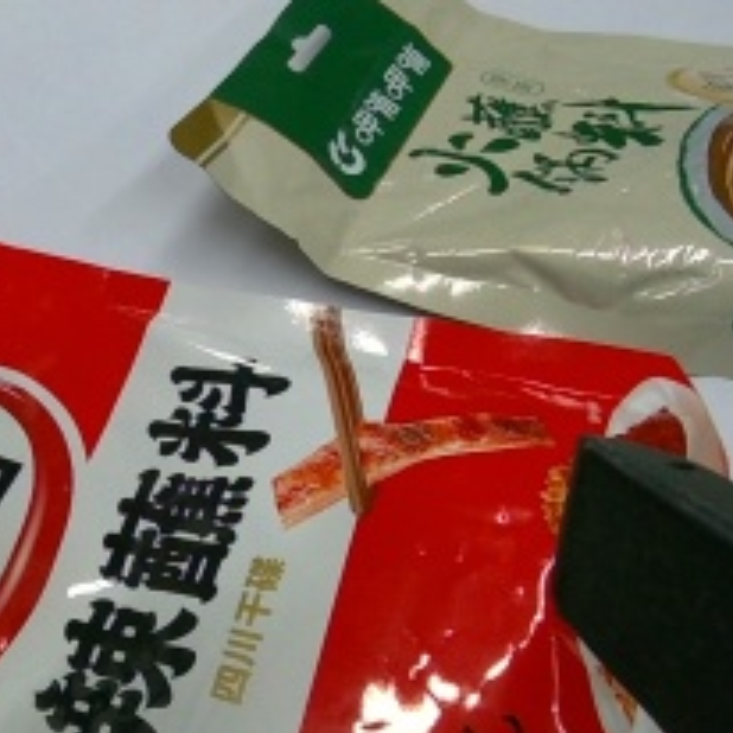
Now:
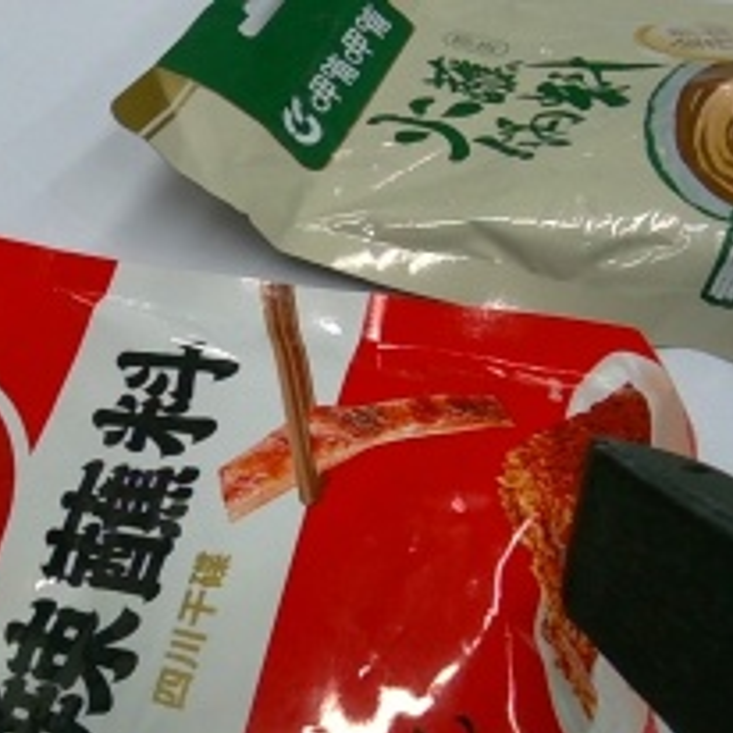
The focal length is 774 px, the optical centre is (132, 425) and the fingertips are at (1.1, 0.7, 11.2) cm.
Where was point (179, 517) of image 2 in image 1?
[234, 524]
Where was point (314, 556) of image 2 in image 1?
[366, 563]
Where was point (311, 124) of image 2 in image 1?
[355, 155]
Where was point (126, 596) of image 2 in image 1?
[183, 597]
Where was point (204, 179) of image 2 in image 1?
[255, 205]
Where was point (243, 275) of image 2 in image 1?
[291, 297]
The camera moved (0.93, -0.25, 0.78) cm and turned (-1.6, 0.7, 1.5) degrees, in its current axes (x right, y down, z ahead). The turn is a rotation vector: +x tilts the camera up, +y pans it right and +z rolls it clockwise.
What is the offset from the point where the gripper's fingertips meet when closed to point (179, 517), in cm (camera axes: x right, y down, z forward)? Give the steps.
In image 1: (234, 524)
Lens distortion: small
Without the rotation = (234, 524) rotated by (1.6, -0.7, -1.5) degrees = (226, 499)
Shift in x = 226 - 179 = 47 px
Pixels from centre = 226 - 132 = 94 px
Depth = (focal length × move right - pixels from centre × move ahead) / shift = (774 × 0.93 - 94 × 0.78) / 47 = (719.82 - 73.32) / 47 = 646.5 / 47 = 13.8 cm
Right of the camera = (x - centre x) × depth / focal length = (179 - 132) × 13.8 / 774 = 0.8 cm
Down from the camera = (y - centre y) × depth / focal length = (517 - 425) × 13.8 / 774 = 1.6 cm
Offset = (right, down, depth) - fingertips = (0.8, 1.6, 13.8) - (1.1, 0.7, 11.2) = (-0.3, 0.9, 2.6) cm
Is that point where the fingertips would close? no
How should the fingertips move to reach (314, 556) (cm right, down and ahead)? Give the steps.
In image 1: (366, 563)
Lens distortion: small
Without the rotation = (366, 563) rotated by (1.6, -0.7, -1.5) degrees = (358, 534)
Shift in x = 358 - 314 = 44 px
Pixels from centre = 358 - 132 = 226 px
Depth = (focal length × move right - pixels from centre × move ahead) / shift = (774 × 0.93 - 226 × 0.78) / 44 = (719.82 - 176.28) / 44 = 543.54 / 44 = 12.4 cm
Right of the camera = (x - centre x) × depth / focal length = (314 - 132) × 12.4 / 774 = 2.9 cm
Down from the camera = (y - centre y) × depth / focal length = (556 - 425) × 12.4 / 774 = 2.1 cm
Offset = (right, down, depth) - fingertips = (2.9, 2.1, 12.4) - (1.1, 0.7, 11.2) = (1.8, 1.4, 1.2) cm
Is that point where the fingertips would close? maybe
